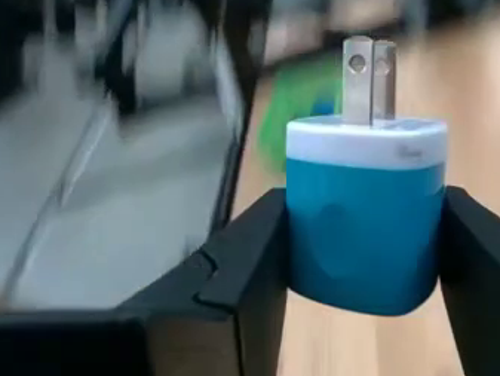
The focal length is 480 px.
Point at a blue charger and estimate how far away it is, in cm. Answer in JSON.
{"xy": [367, 158], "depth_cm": 8.7}
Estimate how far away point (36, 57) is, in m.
3.414
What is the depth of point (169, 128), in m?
0.885
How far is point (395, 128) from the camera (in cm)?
8.9
